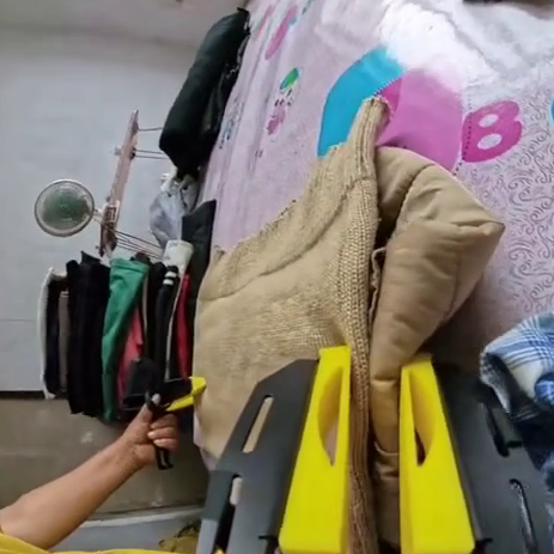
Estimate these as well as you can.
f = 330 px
the point at (439,54) or the point at (152,504) nearer to camera The point at (439,54).
the point at (268,188) or the point at (401,74) nearer to camera The point at (401,74).
the point at (206,129) or the point at (529,373) nearer to camera The point at (529,373).
What's the z-distance of the point at (507,250) from the camera? Roughly is fine. 18 centimeters.
What is the distance between the point at (206,129) and the point at (507,250), measured point to point? Roughly is fine. 142 centimeters.
Estimate the real-world distance between the point at (268,188) and the point at (152,504). Roughly is fine. 300 centimeters.
